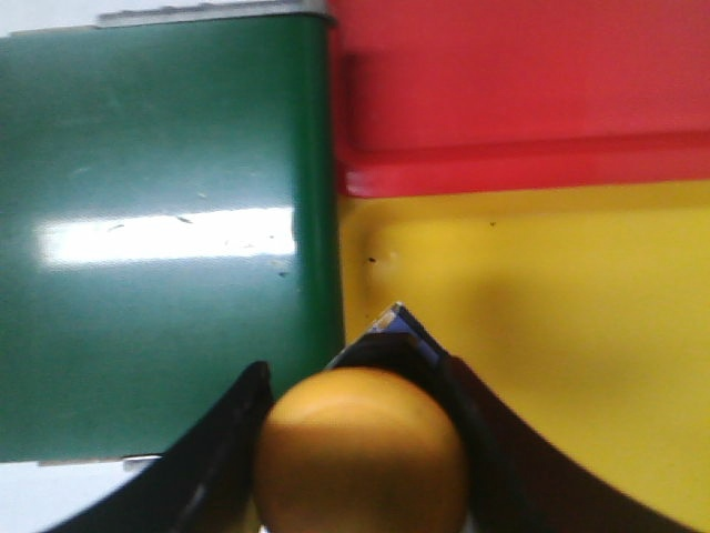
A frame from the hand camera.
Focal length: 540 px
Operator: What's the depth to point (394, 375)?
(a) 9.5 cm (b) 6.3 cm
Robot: (a) 9.5 cm
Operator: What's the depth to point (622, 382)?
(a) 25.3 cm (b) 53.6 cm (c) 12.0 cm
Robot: (a) 25.3 cm
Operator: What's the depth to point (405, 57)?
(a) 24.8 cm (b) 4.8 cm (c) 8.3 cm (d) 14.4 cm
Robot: (a) 24.8 cm
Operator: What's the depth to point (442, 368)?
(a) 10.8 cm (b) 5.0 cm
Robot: (a) 10.8 cm
